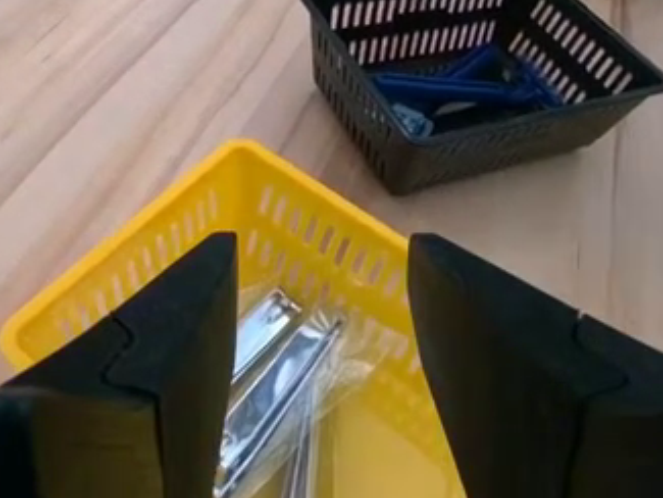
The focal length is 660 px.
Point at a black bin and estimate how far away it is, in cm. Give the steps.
Position in the image: (398, 25)
Opposite edges: (326, 96), (632, 48)
Span in pixels = √((632 - 326)² + (96 - 48)²) = 310 px
Actual span ≈ 15.9 cm
Distance = focal length · actual span / span in pixels = 660 · 15.9 / 310 = 33.9 cm
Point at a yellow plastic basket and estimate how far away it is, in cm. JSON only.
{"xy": [317, 250], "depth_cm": 24.3}
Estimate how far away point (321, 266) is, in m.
0.245
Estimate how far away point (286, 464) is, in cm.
21.4
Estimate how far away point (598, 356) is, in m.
0.064
